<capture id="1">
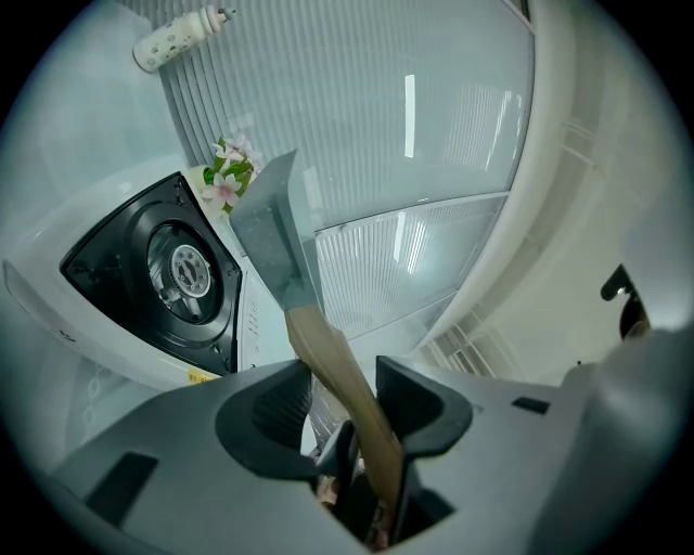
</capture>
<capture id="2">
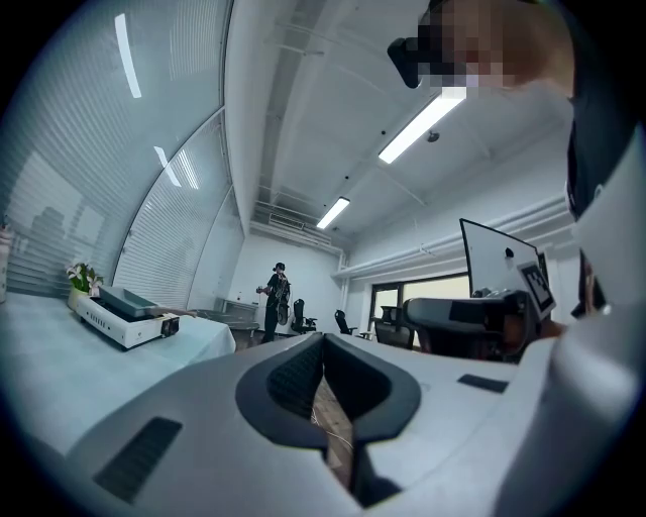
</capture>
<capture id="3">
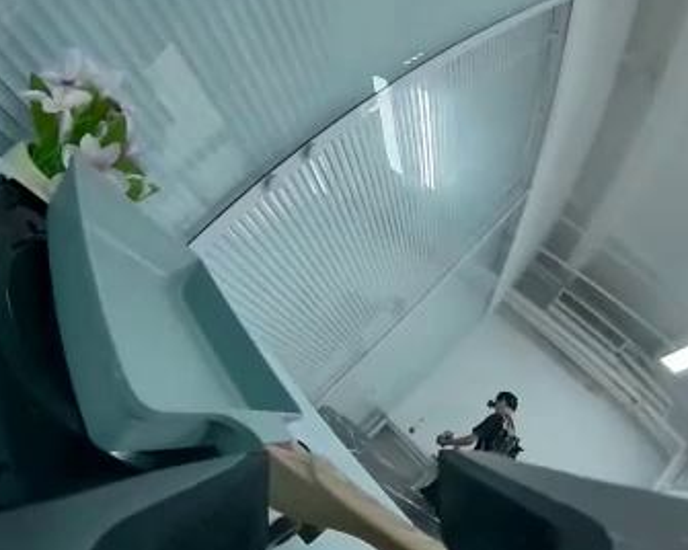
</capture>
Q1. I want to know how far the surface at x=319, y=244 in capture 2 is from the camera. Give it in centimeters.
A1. roughly 427.4 centimeters

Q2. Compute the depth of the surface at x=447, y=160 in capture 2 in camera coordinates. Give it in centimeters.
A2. roughly 179.7 centimeters

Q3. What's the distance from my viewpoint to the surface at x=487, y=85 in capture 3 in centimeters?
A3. roughly 83.8 centimeters

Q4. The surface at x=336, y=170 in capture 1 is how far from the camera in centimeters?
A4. roughly 45.0 centimeters

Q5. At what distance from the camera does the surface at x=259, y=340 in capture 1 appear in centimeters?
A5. roughly 27.7 centimeters

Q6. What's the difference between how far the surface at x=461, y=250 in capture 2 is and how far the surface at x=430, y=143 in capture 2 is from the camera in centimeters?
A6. roughly 30.5 centimeters

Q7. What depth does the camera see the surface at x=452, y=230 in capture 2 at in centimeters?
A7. roughly 196.1 centimeters

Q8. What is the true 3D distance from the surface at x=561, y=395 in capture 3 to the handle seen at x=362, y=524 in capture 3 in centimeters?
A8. roughly 392.5 centimeters

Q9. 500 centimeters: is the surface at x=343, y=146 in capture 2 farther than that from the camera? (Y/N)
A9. N

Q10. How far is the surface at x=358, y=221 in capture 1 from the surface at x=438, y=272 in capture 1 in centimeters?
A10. roughly 87.3 centimeters

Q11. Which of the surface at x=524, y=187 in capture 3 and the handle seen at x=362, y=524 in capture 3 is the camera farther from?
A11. the surface at x=524, y=187 in capture 3

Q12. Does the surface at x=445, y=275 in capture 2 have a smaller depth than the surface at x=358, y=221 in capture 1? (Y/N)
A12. N

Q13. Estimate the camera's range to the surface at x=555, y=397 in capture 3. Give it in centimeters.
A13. roughly 291.8 centimeters

